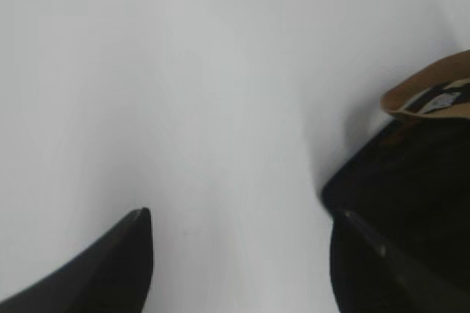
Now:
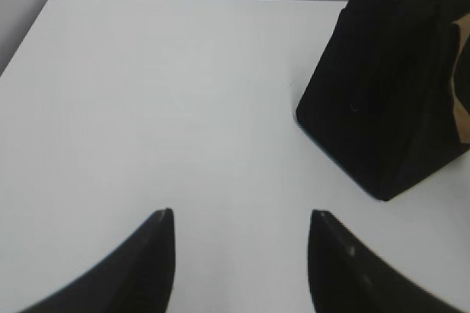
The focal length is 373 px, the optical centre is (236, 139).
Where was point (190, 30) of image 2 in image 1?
[153, 33]
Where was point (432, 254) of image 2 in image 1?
out of view
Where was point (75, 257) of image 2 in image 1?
out of view
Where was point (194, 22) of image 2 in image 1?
[157, 12]
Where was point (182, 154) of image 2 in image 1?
[182, 298]
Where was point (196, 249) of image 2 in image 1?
out of view
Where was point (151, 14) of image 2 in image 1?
[89, 7]
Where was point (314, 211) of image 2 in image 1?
on the gripper
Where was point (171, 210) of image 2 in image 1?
on the gripper
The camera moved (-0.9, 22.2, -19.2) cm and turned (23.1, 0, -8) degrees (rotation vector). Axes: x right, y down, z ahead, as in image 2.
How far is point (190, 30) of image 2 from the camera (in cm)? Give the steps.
In image 1: (153, 33)
Lens distortion: small
Without the rotation = (153, 33) rotated by (-23.1, 0, 8) degrees = (161, 176)
Shift in y = 176 - 30 = 146 px
Pixels from centre = 176 - 139 = 37 px
Depth = (focal length · move down - pixels from centre · move ahead) / shift = (373 · 22.2 - 37 · (-19.2)) / 146 = (8280.6 - (-710.4)) / 146 = 8991 / 146 = 61.6 cm
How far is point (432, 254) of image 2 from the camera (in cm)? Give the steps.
In image 1: out of view, so can't triangulate
Depth ≈ 36.5 cm
